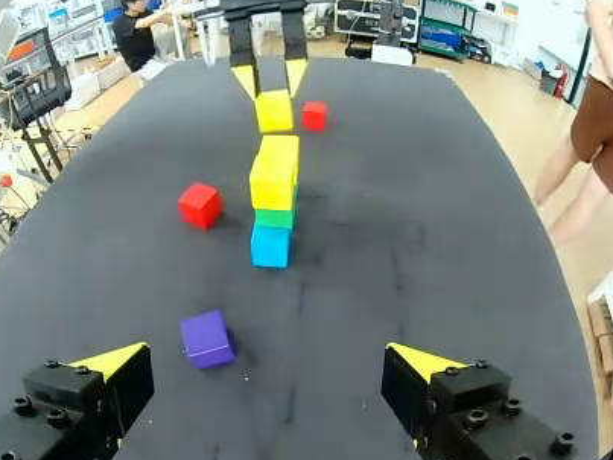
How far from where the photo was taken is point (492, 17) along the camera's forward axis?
3.12 m

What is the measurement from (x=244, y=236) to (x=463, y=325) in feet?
0.71

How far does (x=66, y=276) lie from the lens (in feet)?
0.87

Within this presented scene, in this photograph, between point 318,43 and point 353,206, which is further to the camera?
point 318,43

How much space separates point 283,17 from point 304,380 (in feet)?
1.00

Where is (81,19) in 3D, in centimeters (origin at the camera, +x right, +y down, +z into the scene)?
(-315.0, -311.1, 302.6)

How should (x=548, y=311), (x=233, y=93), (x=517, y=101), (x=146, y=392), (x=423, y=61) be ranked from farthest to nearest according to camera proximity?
(x=423, y=61) → (x=517, y=101) → (x=233, y=93) → (x=548, y=311) → (x=146, y=392)

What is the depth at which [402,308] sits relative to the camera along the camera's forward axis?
25.3 cm

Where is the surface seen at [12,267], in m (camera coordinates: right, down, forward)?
(-0.354, 0.044, 0.267)

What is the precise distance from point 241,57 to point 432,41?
398.0 cm

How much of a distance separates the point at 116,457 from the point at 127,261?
18.7 cm

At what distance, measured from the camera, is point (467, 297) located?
0.843 ft

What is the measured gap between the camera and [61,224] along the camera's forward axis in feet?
1.03

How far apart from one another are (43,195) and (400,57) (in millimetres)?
2431

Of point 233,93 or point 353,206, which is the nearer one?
point 353,206

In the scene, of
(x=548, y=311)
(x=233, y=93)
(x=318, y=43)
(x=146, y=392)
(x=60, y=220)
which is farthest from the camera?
(x=318, y=43)

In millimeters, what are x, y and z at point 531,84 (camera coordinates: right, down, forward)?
(2884, -1828, 3019)

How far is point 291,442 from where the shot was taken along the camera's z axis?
181 mm

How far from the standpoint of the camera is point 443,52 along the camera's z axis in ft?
10.39

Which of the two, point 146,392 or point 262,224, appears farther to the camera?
point 262,224

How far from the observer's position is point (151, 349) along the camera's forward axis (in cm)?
22.2

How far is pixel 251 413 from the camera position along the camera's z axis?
195mm

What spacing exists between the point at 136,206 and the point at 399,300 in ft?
0.97
